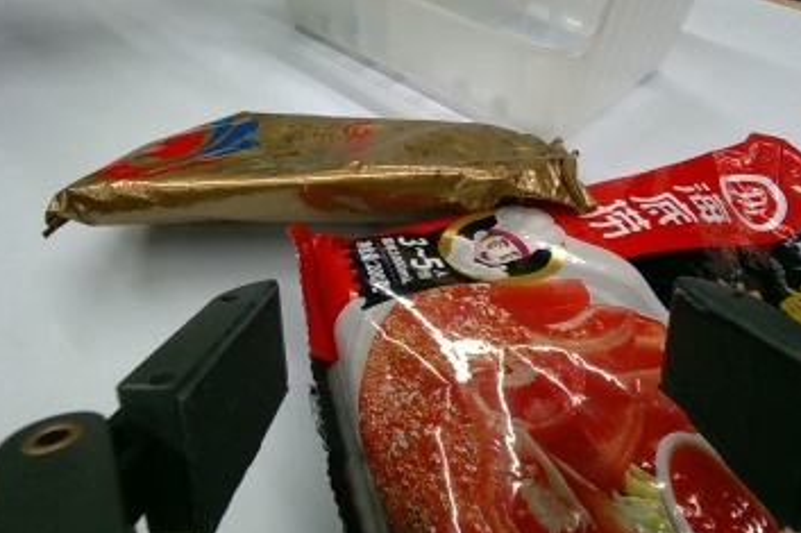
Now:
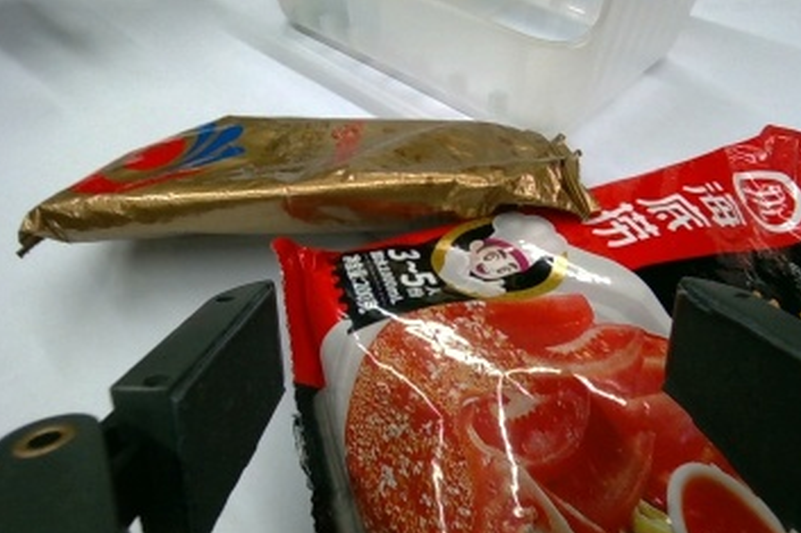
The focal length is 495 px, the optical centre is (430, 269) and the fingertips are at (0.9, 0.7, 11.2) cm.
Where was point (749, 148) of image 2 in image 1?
[735, 153]
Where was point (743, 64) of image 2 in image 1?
[730, 77]
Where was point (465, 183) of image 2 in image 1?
[471, 176]
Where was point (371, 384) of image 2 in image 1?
[383, 356]
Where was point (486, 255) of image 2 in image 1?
[490, 243]
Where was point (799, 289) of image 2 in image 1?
[780, 282]
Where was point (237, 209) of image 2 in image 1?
[255, 196]
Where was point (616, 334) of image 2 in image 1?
[610, 315]
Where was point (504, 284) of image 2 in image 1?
[507, 269]
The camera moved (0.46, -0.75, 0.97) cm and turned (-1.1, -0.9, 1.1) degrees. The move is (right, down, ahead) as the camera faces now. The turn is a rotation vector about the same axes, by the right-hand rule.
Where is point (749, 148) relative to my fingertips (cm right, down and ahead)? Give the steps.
Match in image 1: (735, 153)
Lens distortion: small, but the point shifts too little to triangulate reliably
Depth by eye ~ 18.6 cm
Right of the camera = (x - centre x) * depth / focal length = (749 - 430) * 18.6 / 495 = 12.0 cm
Down from the camera = (y - centre y) * depth / focal length = (148 - 269) * 18.6 / 495 = -4.5 cm
From the fingertips = (right, down, depth) - fingertips = (12.0, -4.5, 18.6) - (0.9, 0.7, 11.2) = (11.1, -5.2, 7.4) cm
Is that point where the fingertips would close? no
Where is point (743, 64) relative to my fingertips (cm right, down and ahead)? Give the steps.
Match in image 1: (730, 77)
Lens distortion: small
With the camera's turn undone = (730, 77) rotated by (1.1, 0.9, -1.1) degrees = (739, 58)
Parallax in y = 58 - 64 = -6 px, too small to triangulate
Depth by eye ~ 27.5 cm
Right of the camera ~ 17.6 cm
Down from the camera ~ -11.5 cm
From the fingertips = (right, down, depth) - fingertips = (17.6, -11.5, 27.5) - (0.9, 0.7, 11.2) = (16.7, -12.2, 16.3) cm
Is that point where the fingertips would close? no
